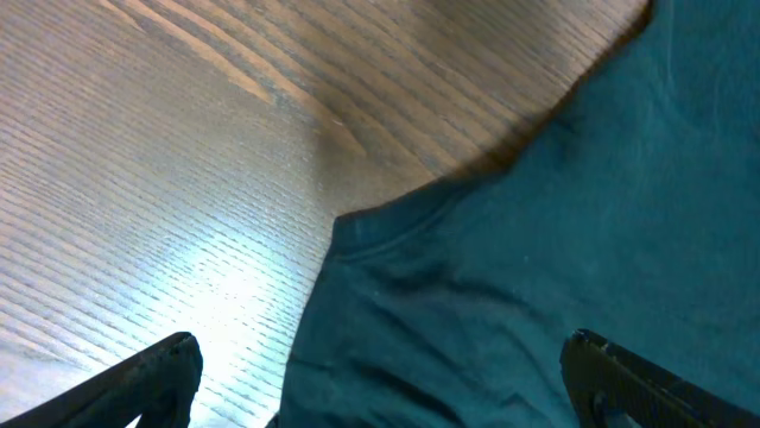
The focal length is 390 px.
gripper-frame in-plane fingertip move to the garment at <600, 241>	right: 5.7 inches / down: 2.2 inches
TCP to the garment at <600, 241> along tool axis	5.9 inches
